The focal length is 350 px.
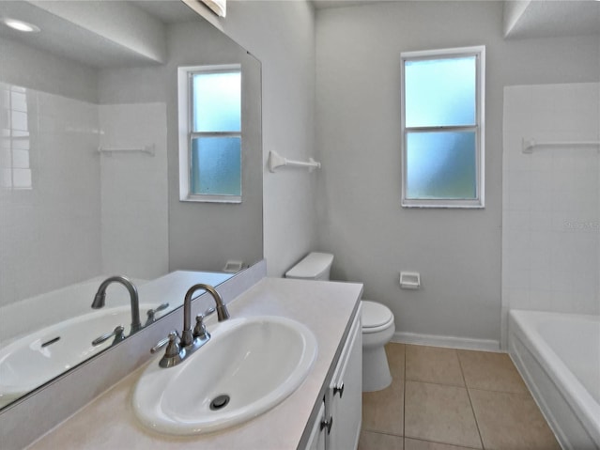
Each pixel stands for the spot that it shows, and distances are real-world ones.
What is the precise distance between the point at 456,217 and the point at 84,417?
2593 mm

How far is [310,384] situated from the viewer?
2.92 ft

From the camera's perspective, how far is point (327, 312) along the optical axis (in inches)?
53.9

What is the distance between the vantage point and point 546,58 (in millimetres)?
2463

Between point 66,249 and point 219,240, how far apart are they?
70cm

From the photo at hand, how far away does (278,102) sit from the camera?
207 cm

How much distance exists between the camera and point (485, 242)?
265 centimetres

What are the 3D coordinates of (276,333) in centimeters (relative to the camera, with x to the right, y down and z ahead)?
(-8, 38, 123)

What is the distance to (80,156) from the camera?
2.69 feet

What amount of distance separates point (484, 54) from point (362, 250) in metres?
1.70

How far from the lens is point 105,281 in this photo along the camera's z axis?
0.90m

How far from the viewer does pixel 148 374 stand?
891 millimetres

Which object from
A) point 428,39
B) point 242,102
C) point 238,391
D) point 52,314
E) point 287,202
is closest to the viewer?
point 52,314

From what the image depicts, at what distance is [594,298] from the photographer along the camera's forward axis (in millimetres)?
2503

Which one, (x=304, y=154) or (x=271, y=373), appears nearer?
(x=271, y=373)

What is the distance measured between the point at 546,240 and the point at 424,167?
3.27 ft

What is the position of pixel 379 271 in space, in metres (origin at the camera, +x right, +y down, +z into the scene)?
(0.65, 0.37, 2.88)

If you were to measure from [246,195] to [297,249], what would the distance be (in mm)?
886

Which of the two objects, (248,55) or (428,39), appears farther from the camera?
(428,39)

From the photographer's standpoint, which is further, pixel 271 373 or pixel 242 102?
pixel 242 102

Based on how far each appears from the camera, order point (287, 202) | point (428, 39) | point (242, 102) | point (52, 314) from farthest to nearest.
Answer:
point (428, 39), point (287, 202), point (242, 102), point (52, 314)

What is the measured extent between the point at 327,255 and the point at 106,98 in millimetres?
2088

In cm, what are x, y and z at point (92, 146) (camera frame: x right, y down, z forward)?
(-50, -19, 85)
